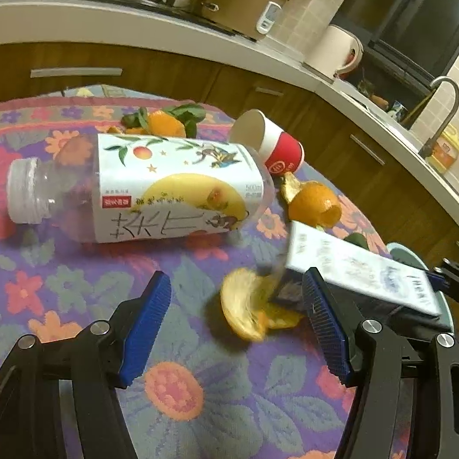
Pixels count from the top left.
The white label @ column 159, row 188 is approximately 0.07 meters in width.
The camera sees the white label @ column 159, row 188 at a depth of 0.15 meters.
